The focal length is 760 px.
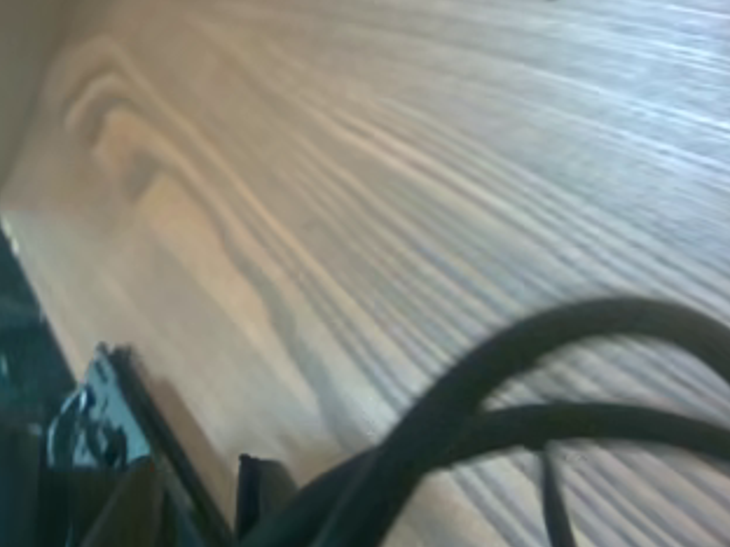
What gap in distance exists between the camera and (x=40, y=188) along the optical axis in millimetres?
712

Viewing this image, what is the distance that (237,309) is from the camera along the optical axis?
43.8 centimetres

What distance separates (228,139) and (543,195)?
0.778 ft

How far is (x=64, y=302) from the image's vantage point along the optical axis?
24.23 inches

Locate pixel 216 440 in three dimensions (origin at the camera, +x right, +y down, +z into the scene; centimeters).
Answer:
(-8.5, 9.4, 42.7)

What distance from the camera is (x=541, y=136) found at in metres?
0.317

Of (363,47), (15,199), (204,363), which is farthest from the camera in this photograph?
(15,199)

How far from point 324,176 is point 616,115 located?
158 mm

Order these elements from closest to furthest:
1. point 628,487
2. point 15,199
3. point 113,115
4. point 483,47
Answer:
point 628,487 → point 483,47 → point 113,115 → point 15,199

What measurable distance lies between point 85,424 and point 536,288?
1.039 feet

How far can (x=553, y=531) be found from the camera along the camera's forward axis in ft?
0.930

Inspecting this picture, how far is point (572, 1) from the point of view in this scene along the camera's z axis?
0.320m

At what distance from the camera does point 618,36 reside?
0.302 meters

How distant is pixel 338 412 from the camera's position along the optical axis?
36.6 cm

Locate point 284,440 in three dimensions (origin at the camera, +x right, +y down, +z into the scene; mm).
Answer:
(-42, 84, 388)

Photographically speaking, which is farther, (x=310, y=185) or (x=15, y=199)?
(x=15, y=199)

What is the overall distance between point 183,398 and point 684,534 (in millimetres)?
289

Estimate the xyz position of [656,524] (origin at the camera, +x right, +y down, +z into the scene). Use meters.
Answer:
(0.087, 0.077, 0.260)

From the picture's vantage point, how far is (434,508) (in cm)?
31.8

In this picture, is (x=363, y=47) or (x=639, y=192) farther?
(x=363, y=47)

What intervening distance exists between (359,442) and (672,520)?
0.442 ft

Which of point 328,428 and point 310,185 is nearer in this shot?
point 328,428

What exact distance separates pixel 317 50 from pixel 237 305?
15.5cm
